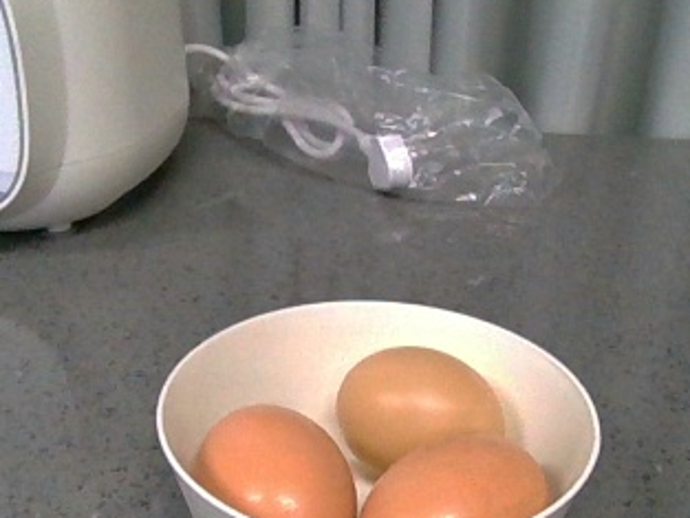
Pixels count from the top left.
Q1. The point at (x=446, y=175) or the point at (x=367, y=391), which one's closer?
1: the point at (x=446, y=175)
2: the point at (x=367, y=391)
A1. 2

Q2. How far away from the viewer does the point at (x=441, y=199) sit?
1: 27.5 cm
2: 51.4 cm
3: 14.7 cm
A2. 2

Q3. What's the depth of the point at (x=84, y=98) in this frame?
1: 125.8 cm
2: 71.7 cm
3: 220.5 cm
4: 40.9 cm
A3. 4

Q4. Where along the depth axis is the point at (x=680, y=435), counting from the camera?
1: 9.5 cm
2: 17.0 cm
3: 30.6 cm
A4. 3

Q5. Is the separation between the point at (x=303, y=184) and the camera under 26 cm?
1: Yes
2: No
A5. 2

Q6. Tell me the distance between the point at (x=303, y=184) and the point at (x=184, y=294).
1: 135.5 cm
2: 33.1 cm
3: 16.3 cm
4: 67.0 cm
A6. 3

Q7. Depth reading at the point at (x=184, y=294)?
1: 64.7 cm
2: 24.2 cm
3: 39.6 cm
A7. 3

